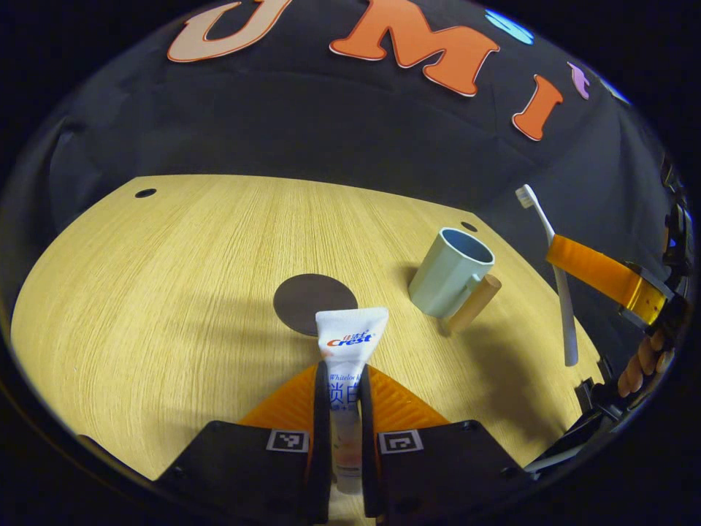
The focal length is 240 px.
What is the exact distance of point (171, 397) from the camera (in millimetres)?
134

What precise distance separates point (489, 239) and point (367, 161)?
1.569ft

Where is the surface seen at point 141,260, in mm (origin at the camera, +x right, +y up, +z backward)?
(-334, 7, -263)

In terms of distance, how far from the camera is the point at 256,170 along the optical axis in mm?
644

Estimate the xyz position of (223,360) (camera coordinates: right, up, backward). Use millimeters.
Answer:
(-127, -111, -190)

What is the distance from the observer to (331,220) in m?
0.497

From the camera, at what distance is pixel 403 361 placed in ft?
0.789

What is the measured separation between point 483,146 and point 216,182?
88.1 cm

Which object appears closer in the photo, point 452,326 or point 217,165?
point 452,326

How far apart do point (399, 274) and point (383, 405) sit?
0.302 m

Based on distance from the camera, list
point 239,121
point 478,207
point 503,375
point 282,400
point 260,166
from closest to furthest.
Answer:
point 282,400 < point 503,375 < point 239,121 < point 260,166 < point 478,207

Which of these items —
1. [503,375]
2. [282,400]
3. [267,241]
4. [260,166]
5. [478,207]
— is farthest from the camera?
[478,207]

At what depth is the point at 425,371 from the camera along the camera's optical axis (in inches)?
9.17

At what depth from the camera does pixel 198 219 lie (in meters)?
0.392

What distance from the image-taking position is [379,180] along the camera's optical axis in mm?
733

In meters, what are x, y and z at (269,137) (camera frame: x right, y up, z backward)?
(-0.231, 0.417, -0.563)

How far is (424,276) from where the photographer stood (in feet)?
1.018

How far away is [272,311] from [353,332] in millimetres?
148

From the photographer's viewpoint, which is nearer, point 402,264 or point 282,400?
point 282,400

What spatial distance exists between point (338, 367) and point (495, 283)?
192 millimetres

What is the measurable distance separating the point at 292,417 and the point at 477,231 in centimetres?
76.9

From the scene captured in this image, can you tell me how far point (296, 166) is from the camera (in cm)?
65.5

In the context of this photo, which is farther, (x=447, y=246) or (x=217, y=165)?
(x=217, y=165)
